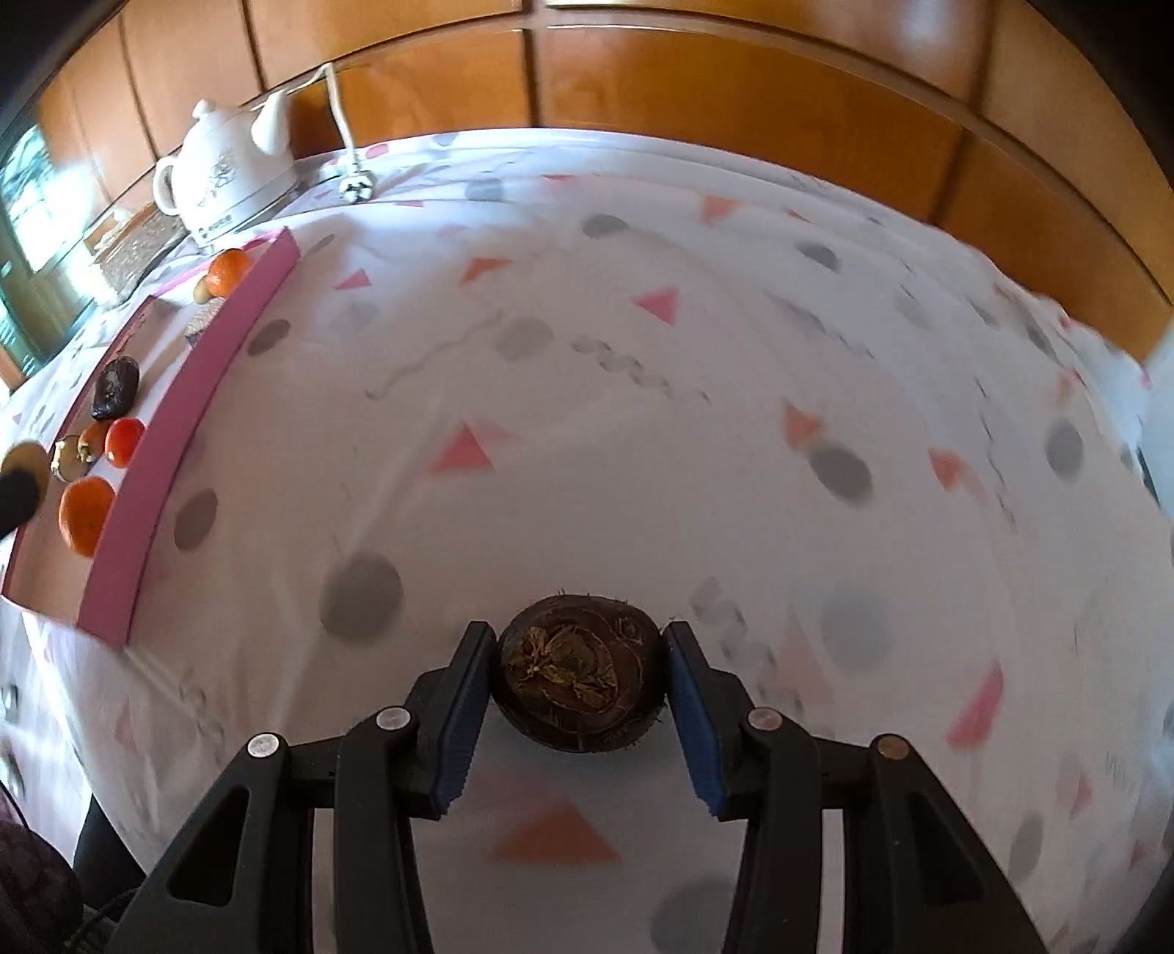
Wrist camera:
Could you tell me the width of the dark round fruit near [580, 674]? 4.1 centimeters.
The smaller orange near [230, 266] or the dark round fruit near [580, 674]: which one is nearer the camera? The dark round fruit.
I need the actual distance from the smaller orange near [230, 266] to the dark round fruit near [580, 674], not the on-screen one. 35.2 centimeters.
